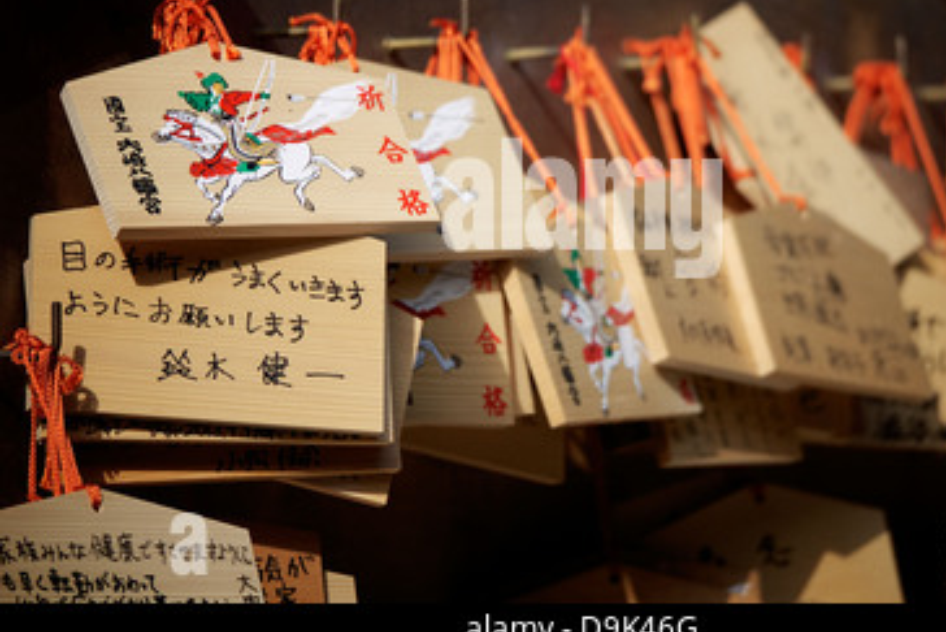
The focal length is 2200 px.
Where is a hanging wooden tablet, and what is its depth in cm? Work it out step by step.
Pixel: (250, 146)
Endpoints: (74, 131), (417, 162)
Size in pixels = sqrt((417 - 74)^2 + (162 - 131)^2) = 344 px
True size: about 14.0 cm
Distance from the camera = focal length * true size / size in pixels = 2200 * 14.0 / 344 = 89.5 cm
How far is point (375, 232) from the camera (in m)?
0.897
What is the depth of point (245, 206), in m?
0.874
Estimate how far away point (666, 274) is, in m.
1.048
